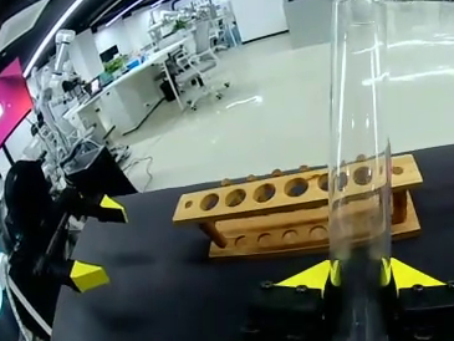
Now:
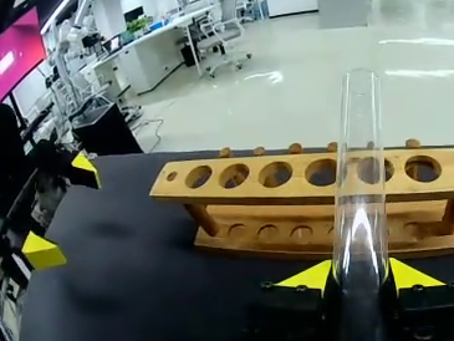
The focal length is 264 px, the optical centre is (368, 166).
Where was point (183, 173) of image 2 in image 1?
[197, 201]
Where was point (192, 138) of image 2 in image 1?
[183, 172]
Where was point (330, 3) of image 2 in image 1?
[299, 21]
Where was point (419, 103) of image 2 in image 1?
[396, 110]
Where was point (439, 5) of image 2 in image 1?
[406, 9]
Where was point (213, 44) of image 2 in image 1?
[191, 77]
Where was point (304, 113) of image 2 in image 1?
[286, 134]
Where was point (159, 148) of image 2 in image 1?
[153, 186]
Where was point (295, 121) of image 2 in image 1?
[279, 143]
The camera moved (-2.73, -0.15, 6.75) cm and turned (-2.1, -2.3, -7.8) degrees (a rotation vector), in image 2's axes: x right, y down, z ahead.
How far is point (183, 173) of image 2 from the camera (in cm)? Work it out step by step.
Same point in image 1: (197, 201)
Lens distortion: too large to triangulate
Depth ≈ 15.5 cm
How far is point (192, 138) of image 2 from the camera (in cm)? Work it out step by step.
Same point in image 1: (183, 172)
Lens distortion: too large to triangulate
Depth ≈ 161.6 cm
